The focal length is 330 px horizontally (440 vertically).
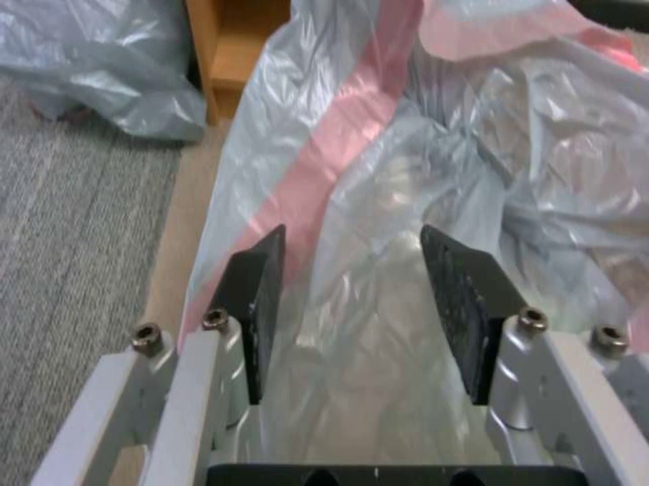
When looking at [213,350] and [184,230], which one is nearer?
[213,350]

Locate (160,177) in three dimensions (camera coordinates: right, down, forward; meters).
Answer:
(-0.240, -0.071, 0.474)

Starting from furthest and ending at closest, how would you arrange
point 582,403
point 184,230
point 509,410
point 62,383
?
point 184,230
point 62,383
point 509,410
point 582,403

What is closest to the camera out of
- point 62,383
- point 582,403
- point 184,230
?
point 582,403

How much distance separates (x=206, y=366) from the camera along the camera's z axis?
0.229 feet

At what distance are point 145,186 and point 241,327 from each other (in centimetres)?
45.6

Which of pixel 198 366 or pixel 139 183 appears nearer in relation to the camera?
pixel 198 366

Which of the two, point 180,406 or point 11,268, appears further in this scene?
point 11,268

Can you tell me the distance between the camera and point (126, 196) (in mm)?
458

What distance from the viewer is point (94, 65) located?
40.6 cm

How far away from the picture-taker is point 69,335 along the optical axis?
1.239ft

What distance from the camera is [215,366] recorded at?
0.233 feet

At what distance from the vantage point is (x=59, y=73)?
403 millimetres

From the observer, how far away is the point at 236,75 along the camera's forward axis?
47.4 cm

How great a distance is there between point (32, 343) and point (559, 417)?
1.609 ft

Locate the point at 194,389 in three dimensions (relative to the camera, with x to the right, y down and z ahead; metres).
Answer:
(-0.026, 0.022, 0.066)

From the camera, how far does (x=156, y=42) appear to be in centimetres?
42.7

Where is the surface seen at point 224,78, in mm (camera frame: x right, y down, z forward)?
(-146, -176, 468)

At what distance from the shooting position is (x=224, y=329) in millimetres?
82

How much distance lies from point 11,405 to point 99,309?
10.3 cm

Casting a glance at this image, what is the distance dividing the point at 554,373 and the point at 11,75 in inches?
22.35

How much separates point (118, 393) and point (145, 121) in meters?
0.458
